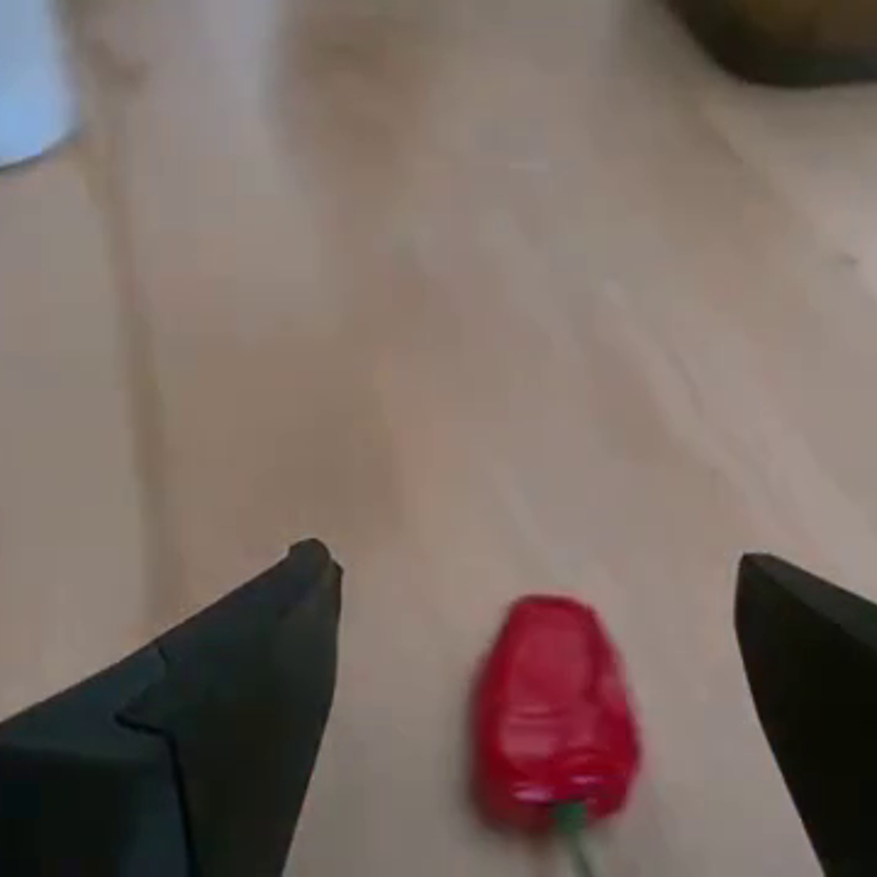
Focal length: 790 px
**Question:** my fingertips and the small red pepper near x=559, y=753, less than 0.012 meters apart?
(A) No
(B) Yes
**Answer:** A

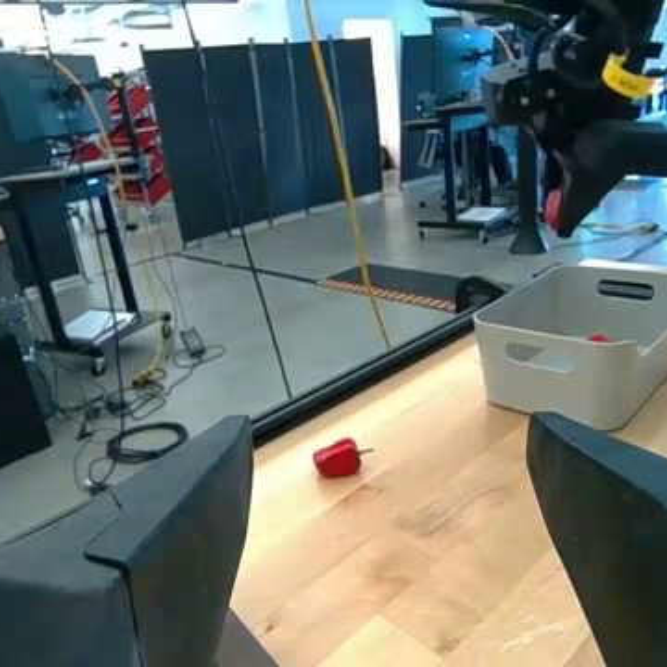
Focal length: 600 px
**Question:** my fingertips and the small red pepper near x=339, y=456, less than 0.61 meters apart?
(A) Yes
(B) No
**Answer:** A

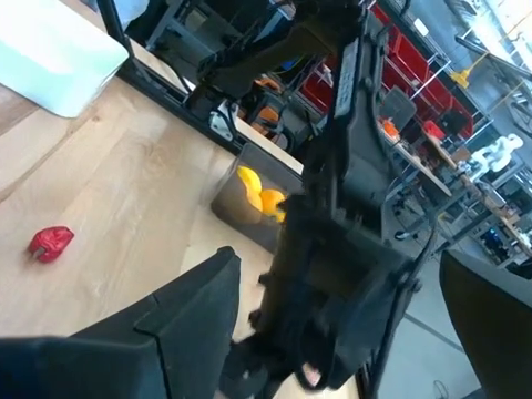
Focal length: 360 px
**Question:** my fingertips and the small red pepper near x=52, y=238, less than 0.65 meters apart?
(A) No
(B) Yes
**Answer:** B

